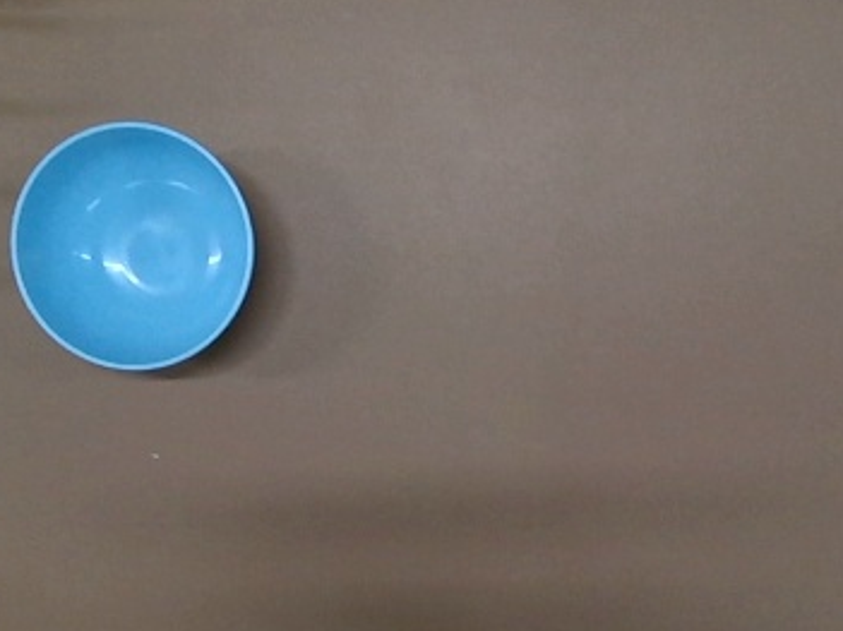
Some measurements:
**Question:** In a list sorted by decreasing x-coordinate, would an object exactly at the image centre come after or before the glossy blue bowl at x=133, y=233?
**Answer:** before

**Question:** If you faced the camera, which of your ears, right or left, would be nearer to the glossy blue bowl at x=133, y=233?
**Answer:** right

